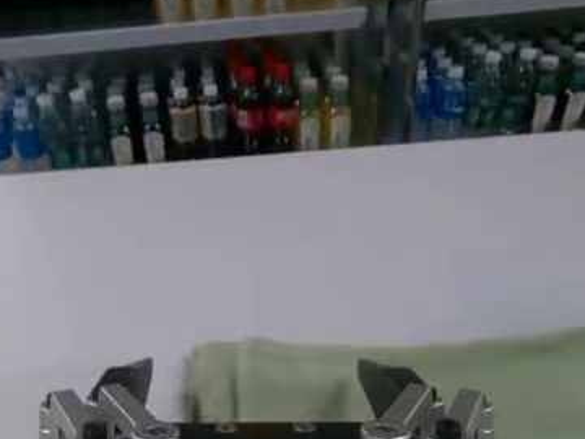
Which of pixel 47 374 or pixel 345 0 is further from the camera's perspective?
pixel 345 0

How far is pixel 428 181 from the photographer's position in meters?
0.396

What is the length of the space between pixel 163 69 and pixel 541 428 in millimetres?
1286

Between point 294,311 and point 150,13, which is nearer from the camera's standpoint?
point 294,311

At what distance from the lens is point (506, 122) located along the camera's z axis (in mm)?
1368

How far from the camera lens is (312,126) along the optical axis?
1.271 meters

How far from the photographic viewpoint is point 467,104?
1332 millimetres

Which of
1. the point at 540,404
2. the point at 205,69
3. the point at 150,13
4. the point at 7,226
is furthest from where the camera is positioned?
the point at 205,69

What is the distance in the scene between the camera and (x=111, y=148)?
3.998 feet

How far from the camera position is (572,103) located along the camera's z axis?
4.461ft

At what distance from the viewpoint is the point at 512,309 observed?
292mm

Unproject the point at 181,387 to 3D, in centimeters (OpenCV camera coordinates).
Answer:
(-5.2, 7.7, 23.9)

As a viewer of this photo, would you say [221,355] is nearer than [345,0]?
Yes

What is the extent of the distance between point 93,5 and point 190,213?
91.5 cm

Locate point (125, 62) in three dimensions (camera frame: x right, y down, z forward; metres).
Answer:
(-0.433, -0.405, 1.358)

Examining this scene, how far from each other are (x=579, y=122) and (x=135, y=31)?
106.7 cm

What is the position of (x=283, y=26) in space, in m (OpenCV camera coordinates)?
(-0.023, -0.399, 1.140)

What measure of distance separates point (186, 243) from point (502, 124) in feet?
3.958

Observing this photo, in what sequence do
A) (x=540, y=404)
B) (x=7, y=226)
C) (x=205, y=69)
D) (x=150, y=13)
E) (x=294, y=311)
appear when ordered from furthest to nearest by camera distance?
(x=205, y=69), (x=150, y=13), (x=7, y=226), (x=294, y=311), (x=540, y=404)

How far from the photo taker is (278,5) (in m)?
1.142

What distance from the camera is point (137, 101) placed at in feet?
4.040

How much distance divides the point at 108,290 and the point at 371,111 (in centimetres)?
101.6

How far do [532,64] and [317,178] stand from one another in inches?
42.54
